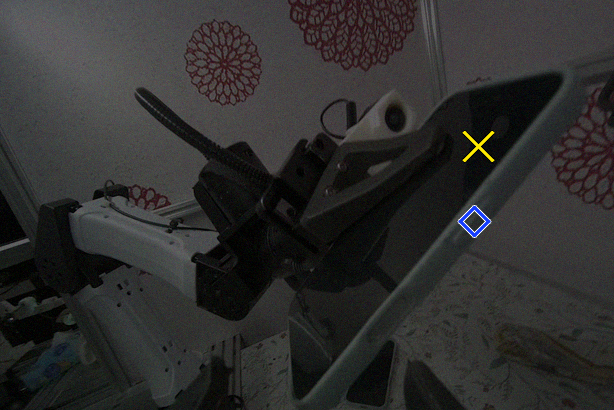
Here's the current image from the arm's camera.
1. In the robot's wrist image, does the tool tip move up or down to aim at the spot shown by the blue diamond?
up
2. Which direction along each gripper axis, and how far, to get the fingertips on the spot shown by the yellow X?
right: 62 millimetres, then up: 65 millimetres, then forward: 41 millimetres
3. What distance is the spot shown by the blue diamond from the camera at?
88 millimetres
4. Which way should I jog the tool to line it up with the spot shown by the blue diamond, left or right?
right
